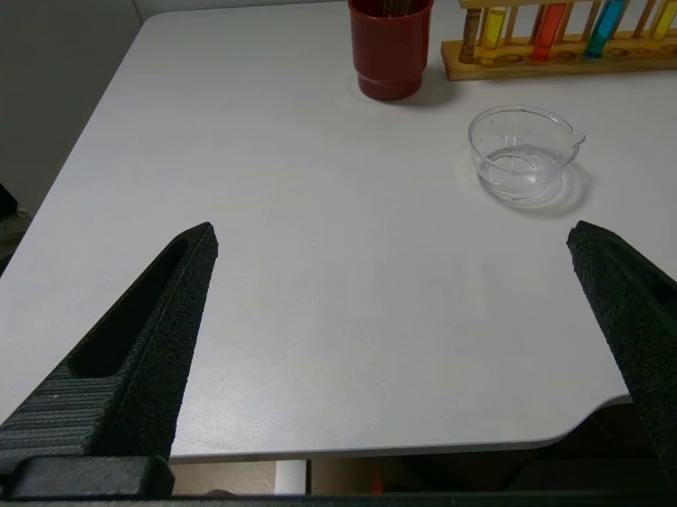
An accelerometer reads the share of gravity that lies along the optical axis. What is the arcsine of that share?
52°
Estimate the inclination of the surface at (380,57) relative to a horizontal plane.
88°
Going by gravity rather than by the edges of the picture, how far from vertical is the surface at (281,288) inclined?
90°
